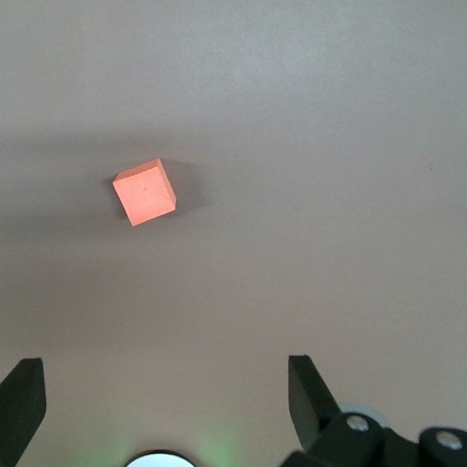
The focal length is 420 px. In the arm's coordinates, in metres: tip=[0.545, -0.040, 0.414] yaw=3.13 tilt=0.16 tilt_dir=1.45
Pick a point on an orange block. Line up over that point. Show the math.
Orange block: pixel (142, 187)
Going straight down, the gripper lands at: (188, 171)
Gap right in the picture ≈ -0.056 m
Gap up in the picture ≈ -0.010 m
Picture right, in the arm's axes = (cos(yaw), sin(yaw)) = (cos(3.13), sin(3.13)) = (-1.000, 0.012)
Picture up, in the arm's axes = (-sin(yaw), cos(yaw)) = (-0.012, -1.000)
Move = gap right × picture right + gap up × picture up = -0.056 × (-1.000, 0.012) + (-0.010) × (-0.012, -1.000) = (0.056, 0.009) m
Goal = tip + move = (0.545, -0.040) + (0.056, 0.009) = (0.601, -0.031) m
Distance to move = √(0.056² + 0.009²) = 0.057 m
Lined up before the move (within 0.02 m)? 0.057 ≥ 0.02, so no
